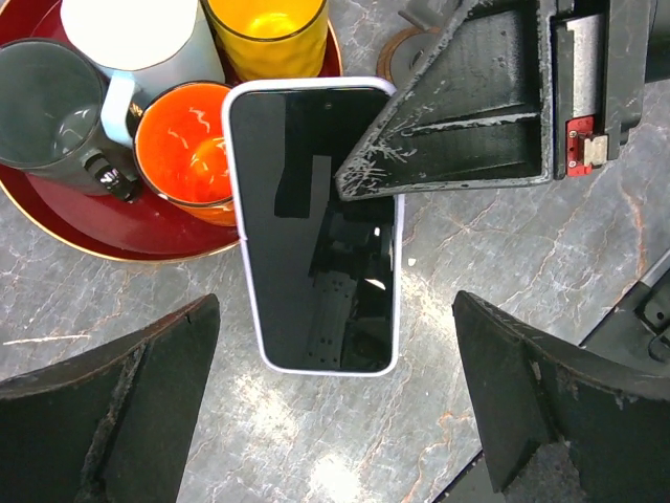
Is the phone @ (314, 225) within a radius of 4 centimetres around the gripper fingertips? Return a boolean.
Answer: false
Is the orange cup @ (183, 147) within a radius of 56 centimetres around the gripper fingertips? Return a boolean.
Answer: true
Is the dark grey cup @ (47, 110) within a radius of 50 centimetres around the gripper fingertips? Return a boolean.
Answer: true
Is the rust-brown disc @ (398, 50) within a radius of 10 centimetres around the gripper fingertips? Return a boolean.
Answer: false
